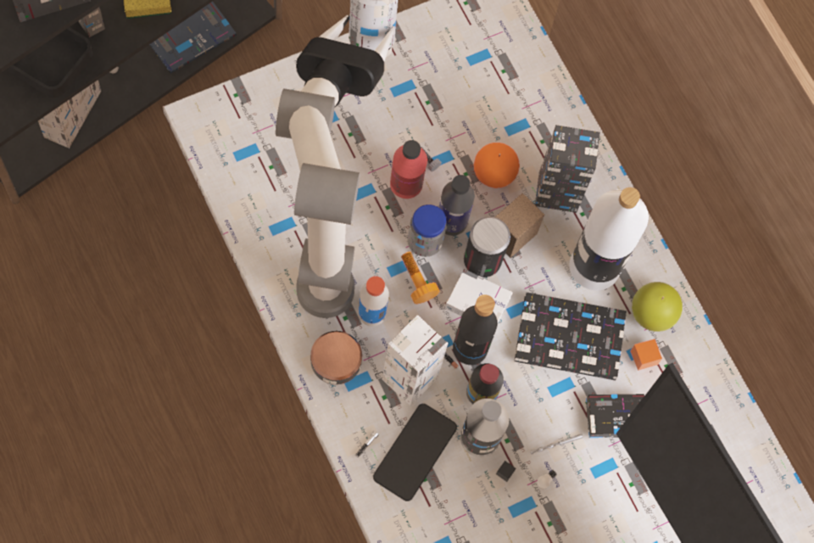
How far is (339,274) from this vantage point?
2.49 m

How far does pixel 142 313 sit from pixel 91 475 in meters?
0.38

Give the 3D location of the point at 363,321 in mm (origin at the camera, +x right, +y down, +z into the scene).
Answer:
(-73, 84, 2620)

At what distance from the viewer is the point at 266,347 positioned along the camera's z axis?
3.50 metres

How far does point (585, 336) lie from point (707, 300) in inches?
20.67

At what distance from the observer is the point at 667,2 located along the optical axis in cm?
268.0

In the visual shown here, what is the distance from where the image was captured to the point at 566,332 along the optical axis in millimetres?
2620

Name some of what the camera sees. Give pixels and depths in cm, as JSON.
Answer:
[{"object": "bottle", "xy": [408, 170], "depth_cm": 260.5}]

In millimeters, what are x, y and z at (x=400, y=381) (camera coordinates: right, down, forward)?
(-10, 176, 2515)

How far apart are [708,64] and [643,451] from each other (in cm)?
68.6

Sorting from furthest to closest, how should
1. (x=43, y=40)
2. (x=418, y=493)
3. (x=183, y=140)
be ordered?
(x=43, y=40) → (x=183, y=140) → (x=418, y=493)

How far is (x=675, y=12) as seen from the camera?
8.749 ft

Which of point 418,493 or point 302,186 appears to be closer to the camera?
point 302,186

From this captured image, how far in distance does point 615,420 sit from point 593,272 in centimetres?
24.6

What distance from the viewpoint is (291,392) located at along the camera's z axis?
346.4 cm

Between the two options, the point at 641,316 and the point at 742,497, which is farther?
the point at 641,316

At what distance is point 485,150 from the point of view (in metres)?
2.68

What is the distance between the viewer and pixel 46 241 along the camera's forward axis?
3549mm
